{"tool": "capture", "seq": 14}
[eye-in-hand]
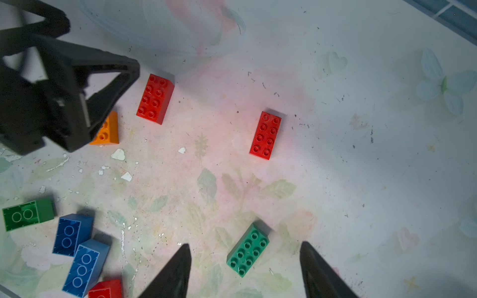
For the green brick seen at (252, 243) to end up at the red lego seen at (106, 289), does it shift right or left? left
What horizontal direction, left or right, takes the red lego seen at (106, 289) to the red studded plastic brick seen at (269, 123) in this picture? right
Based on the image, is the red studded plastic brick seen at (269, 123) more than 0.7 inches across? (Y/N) Y
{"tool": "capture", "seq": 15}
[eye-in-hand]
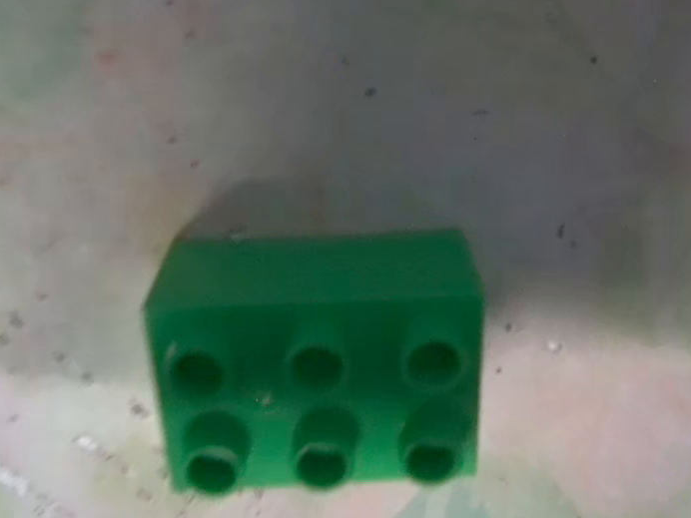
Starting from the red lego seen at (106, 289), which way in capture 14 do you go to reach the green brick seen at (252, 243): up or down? up
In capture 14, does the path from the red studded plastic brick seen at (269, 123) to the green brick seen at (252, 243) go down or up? down
